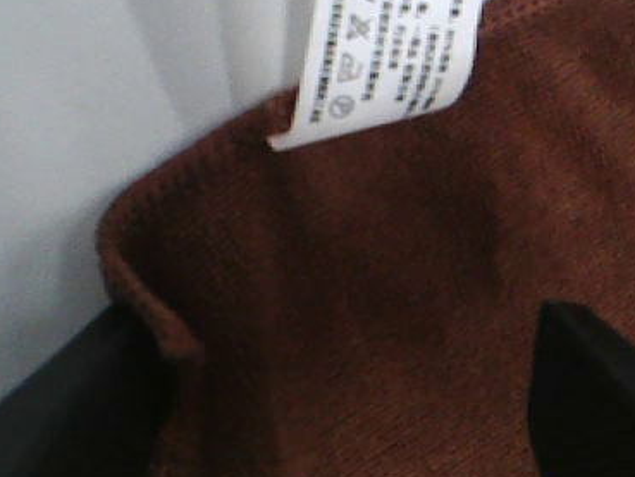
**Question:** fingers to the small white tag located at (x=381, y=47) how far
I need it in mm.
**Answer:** About 46 mm.

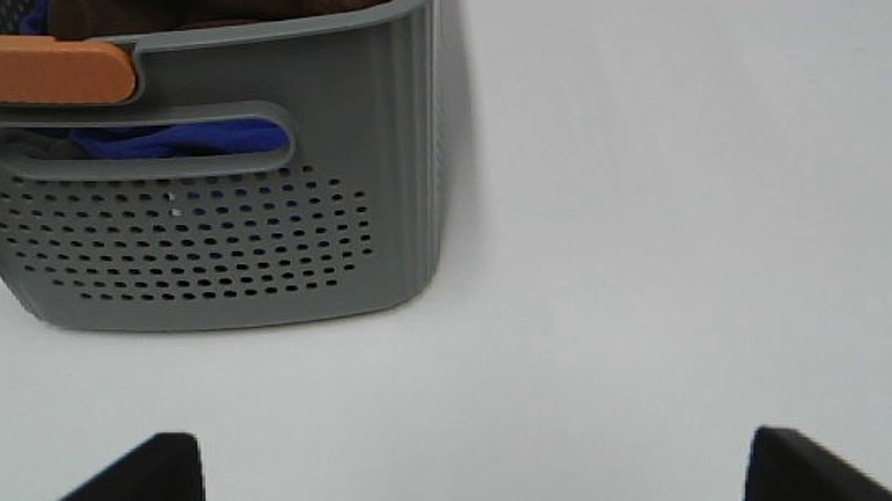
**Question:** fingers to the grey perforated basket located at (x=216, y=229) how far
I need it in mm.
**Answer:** About 285 mm.

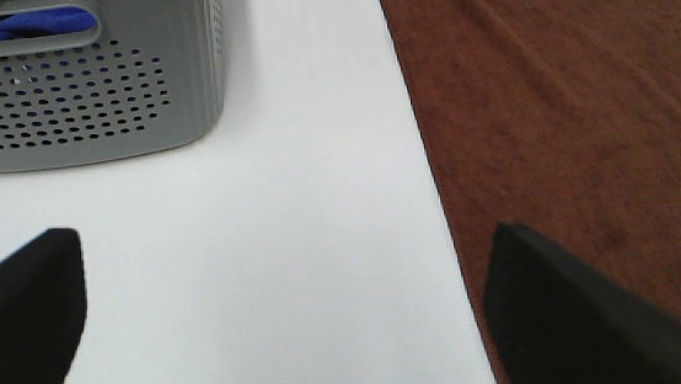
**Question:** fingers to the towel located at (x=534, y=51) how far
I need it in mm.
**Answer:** About 450 mm.

